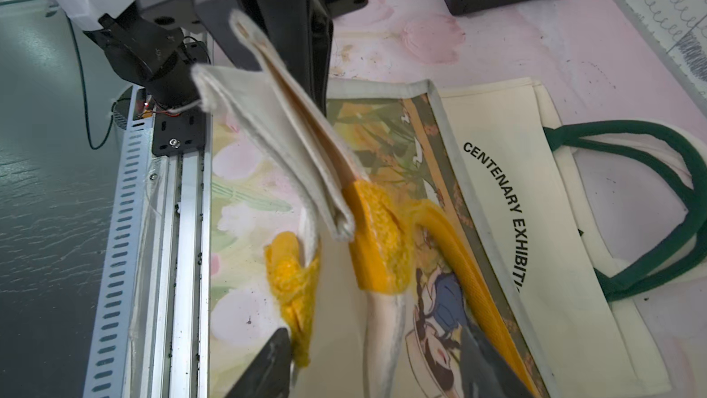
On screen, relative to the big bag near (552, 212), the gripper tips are lower.
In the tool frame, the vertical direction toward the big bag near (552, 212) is down.
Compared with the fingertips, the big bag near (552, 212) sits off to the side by 22 centimeters to the right.
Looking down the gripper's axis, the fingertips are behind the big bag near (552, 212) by 26 centimeters.
